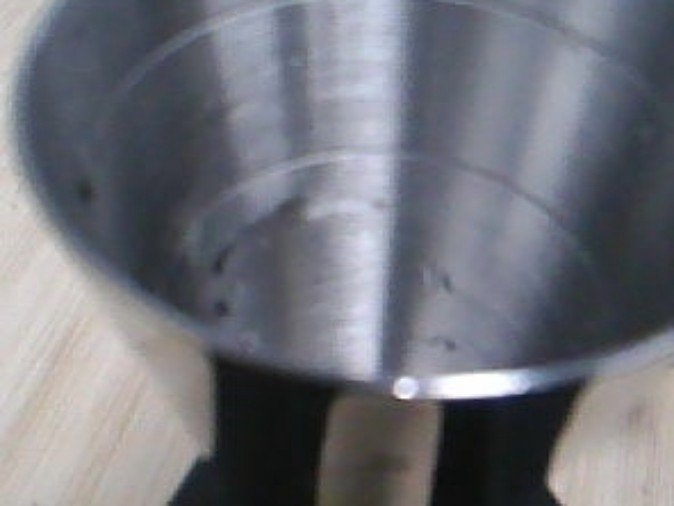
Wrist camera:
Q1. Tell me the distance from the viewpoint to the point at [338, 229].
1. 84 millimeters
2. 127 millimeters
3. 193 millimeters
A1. 2

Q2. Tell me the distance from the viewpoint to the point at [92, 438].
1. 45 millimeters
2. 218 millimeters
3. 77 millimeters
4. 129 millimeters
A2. 2

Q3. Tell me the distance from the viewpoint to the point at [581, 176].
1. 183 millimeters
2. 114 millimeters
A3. 2

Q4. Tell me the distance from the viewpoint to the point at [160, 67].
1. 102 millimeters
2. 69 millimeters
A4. 1

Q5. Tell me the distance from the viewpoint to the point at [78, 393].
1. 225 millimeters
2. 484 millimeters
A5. 1

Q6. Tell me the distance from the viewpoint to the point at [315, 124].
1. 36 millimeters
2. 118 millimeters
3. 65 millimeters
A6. 2

